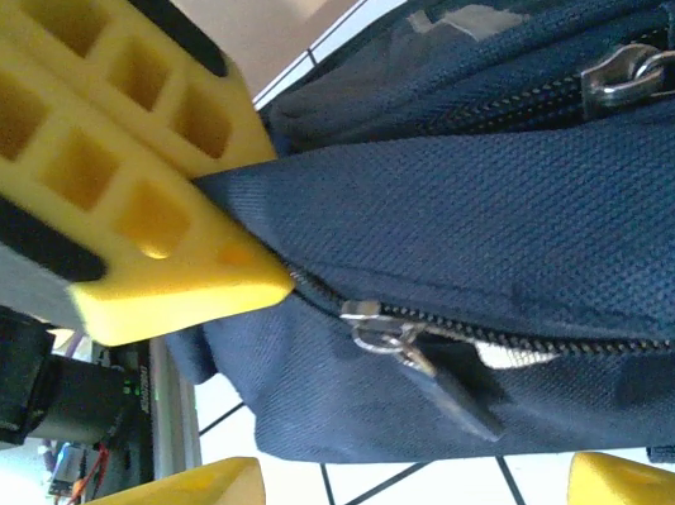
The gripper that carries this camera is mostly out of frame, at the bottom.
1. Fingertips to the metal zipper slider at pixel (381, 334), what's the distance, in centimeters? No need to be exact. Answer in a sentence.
The straight-line distance between the gripper tips and the metal zipper slider at pixel (381, 334) is 3cm.
